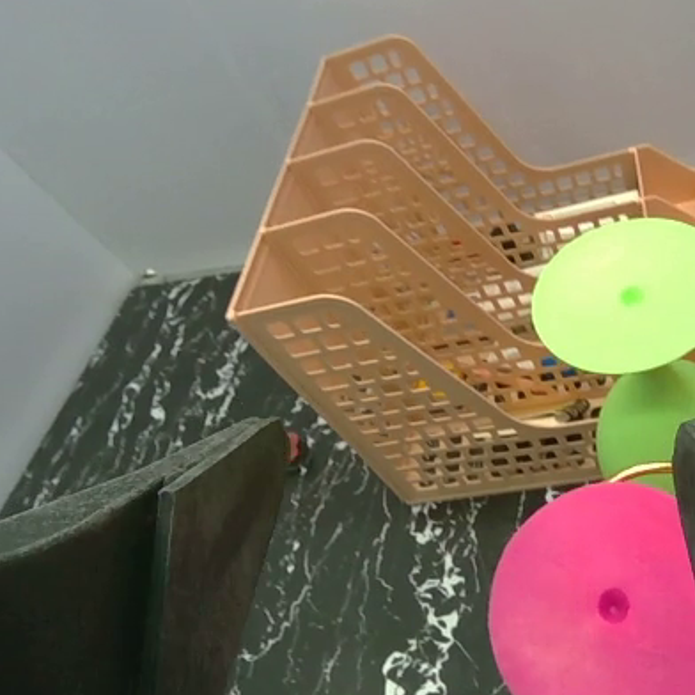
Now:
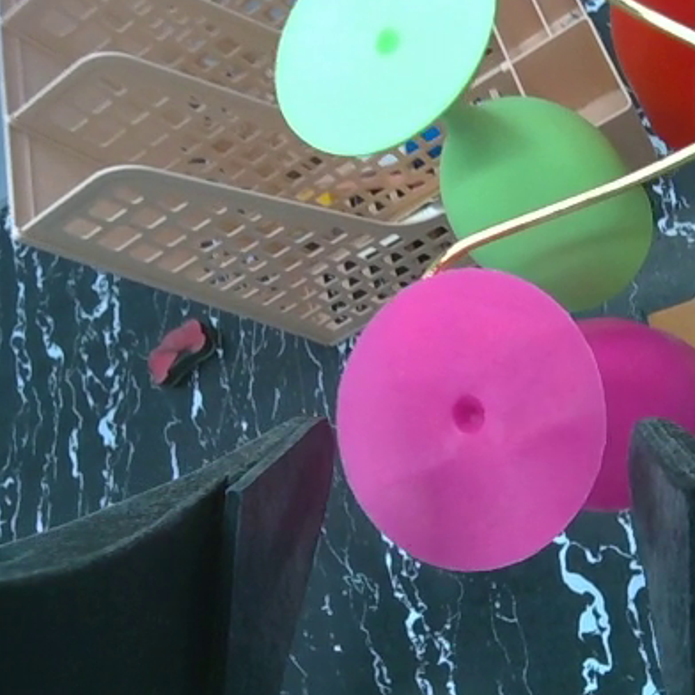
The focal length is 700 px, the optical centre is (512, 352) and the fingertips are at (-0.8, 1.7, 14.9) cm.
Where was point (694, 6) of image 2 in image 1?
out of view
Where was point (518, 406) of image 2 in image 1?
[661, 615]
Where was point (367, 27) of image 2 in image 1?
[618, 280]
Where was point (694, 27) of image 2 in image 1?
out of view
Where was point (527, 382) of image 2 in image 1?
[677, 598]
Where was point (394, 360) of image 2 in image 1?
[564, 540]
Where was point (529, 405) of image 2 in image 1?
[671, 617]
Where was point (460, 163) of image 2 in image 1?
[632, 399]
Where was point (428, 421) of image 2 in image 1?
[575, 599]
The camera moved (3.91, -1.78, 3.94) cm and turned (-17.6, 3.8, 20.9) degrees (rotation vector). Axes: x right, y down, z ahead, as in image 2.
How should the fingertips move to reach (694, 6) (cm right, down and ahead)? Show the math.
In image 1: out of view, so can't triangulate
Depth by eye ≈ 24.5 cm
Right of the camera = (x - centre x) × depth / focal length = (694 - 512) × 24.5 / 700 = 6.4 cm
Down from the camera = (y - centre y) × depth / focal length = (6 - 352) × 24.5 / 700 = -12.1 cm
Offset = (right, down, depth) - fingertips = (6.4, -12.1, 24.5) - (-0.8, 1.7, 14.9) = (7.2, -13.8, 9.6) cm
Would the fingertips close on that exact spot? no
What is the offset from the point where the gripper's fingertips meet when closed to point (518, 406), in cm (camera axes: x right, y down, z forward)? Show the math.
In image 1: (661, 615)
Lens distortion: small
Corrected for the turn = (661, 615) rotated by (17.6, -3.8, -20.9) degrees = (648, 335)
Shift in x = 648 - 518 = 130 px
Pixels from centre = 648 - 512 = 136 px
Depth = (focal length × move right - pixels from centre × move ahead) / shift = (700 × 3.91 - 136 × 3.94) / 130 = (2737 - 535.84) / 130 = 2201.16 / 130 = 16.9 cm
Right of the camera = (x - centre x) × depth / focal length = (518 - 512) × 16.9 / 700 = 0.1 cm
Down from the camera = (y - centre y) × depth / focal length = (406 - 352) × 16.9 / 700 = 1.3 cm
Offset = (right, down, depth) - fingertips = (0.1, 1.3, 16.9) - (-0.8, 1.7, 14.9) = (0.9, -0.4, 2.0) cm
Would the fingertips close on that exact spot? no
